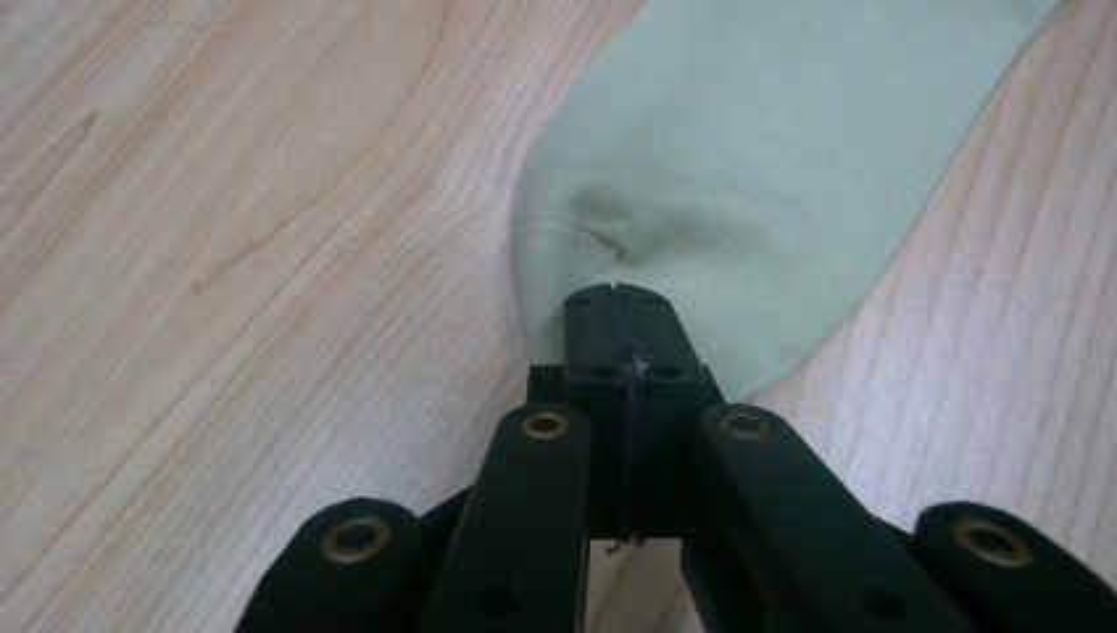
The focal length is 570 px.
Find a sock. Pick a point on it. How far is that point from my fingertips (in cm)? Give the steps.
Where the fingertips would meet: at (607, 354), depth: about 11.4 cm
Sock: at (757, 125), depth: about 12.6 cm
Ahead = object depth - fingertip depth = 12.6 - 11.4 = 1.2 cm
Right of the fingertips: about 3.4 cm
Down from the fingertips: about -5.0 cm
Total distance = sqrt(ahead^2 + right^2 + down^2) = sqrt(1.2^2 + 3.4^2 + (-5.0)^2) = 6.2 cm
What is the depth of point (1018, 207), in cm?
11.7
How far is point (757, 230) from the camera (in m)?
0.117
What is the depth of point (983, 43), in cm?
13.0
